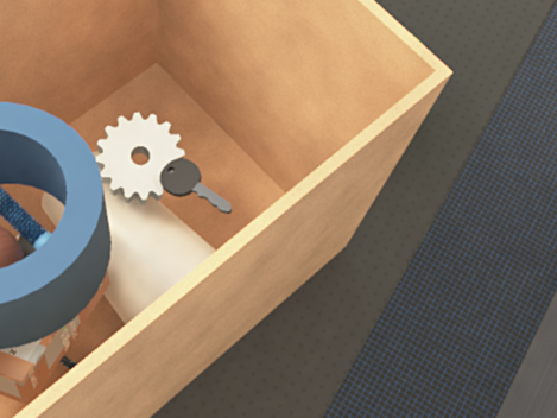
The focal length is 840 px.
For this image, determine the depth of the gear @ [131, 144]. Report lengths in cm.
About 48 cm
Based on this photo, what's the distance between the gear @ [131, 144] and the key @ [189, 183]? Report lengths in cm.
About 4 cm
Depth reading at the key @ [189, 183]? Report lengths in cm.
About 48 cm
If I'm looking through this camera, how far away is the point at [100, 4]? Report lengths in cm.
About 51 cm
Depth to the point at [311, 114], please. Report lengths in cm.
About 50 cm
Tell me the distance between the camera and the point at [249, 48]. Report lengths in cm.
About 50 cm
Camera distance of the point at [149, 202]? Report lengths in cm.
About 51 cm
